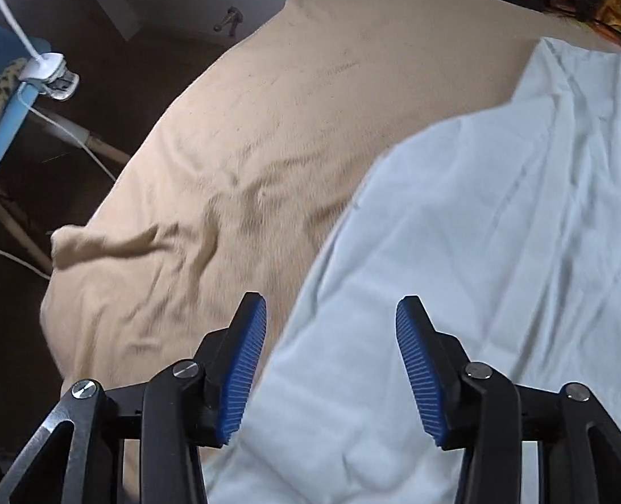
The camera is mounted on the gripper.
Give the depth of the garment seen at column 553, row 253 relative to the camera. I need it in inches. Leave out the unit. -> 6.4
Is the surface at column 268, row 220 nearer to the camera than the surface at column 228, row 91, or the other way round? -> surface at column 268, row 220
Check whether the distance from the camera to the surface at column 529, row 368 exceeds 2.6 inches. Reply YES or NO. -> YES.
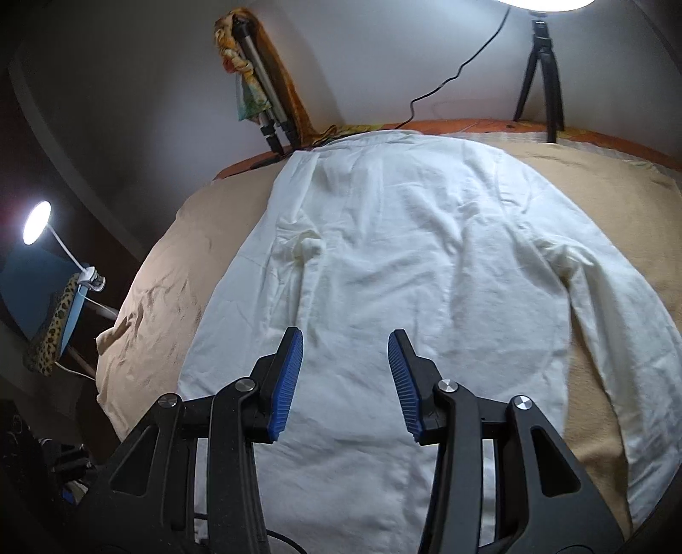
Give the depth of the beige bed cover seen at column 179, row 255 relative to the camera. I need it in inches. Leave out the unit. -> 16.0
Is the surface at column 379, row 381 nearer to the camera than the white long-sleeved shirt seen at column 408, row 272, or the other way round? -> surface at column 379, row 381
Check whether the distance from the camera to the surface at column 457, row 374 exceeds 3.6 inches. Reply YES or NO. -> YES.
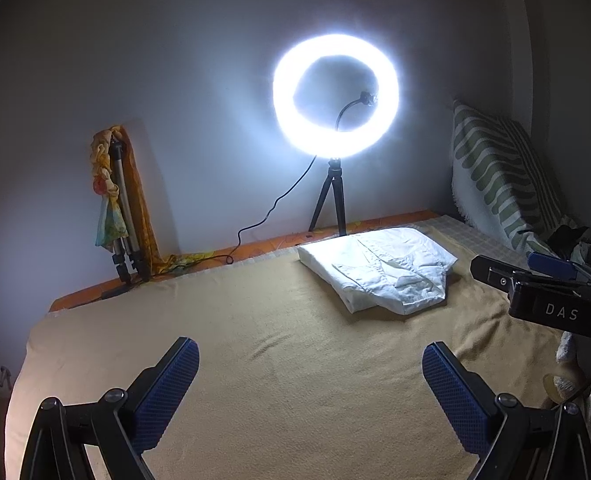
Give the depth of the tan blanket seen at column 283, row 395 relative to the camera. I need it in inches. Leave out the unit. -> 10.4
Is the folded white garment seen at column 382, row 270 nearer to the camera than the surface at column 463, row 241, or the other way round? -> folded white garment seen at column 382, row 270
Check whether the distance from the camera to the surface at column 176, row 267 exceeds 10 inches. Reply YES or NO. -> YES.
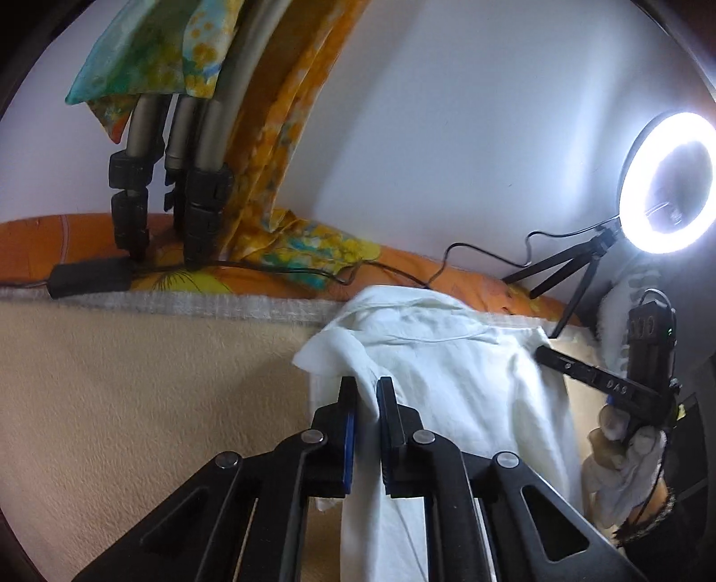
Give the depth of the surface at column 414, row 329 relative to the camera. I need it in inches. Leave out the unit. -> 7.4
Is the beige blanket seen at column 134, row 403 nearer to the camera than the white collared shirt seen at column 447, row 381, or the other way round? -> beige blanket
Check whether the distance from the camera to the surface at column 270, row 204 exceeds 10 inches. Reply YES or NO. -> NO.
